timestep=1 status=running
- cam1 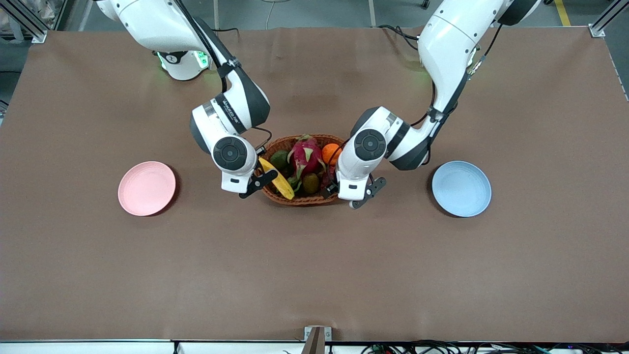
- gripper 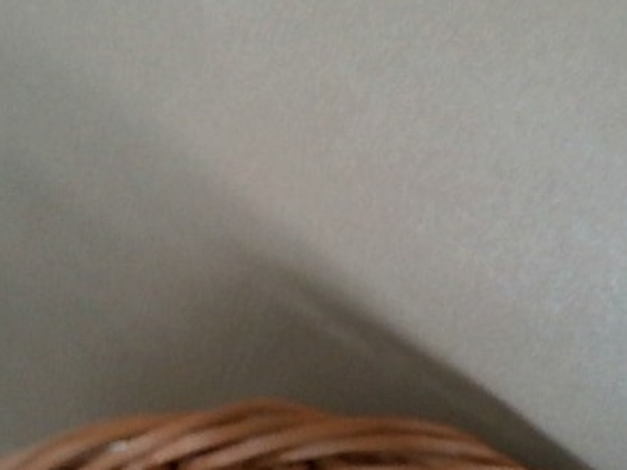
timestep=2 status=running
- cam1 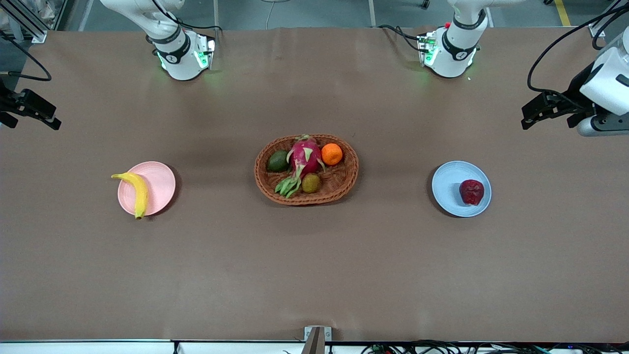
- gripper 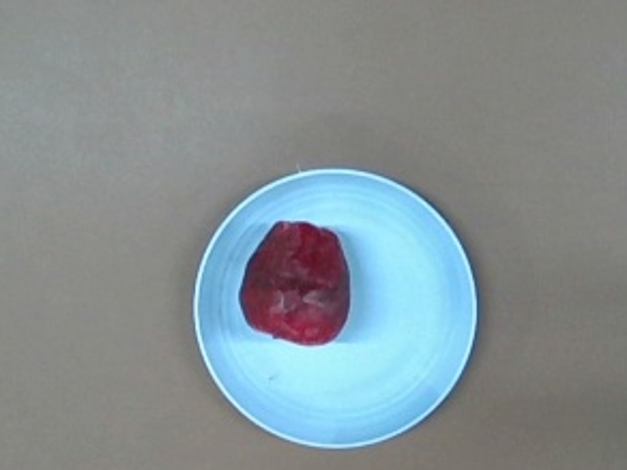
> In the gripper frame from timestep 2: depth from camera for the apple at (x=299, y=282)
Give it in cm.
around 53.0 centimeters
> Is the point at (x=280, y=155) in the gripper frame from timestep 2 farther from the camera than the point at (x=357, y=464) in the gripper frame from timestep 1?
yep
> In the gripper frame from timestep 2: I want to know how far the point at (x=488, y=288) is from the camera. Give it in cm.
around 60.0 centimeters
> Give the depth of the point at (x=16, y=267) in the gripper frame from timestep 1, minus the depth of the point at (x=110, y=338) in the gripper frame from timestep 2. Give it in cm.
-41.5 centimeters
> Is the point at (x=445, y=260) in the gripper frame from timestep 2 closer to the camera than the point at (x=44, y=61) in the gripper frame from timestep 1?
nope
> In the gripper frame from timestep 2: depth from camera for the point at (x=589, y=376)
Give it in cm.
around 59.8 centimeters
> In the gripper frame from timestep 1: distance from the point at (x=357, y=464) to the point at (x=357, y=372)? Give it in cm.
around 6.1 centimeters
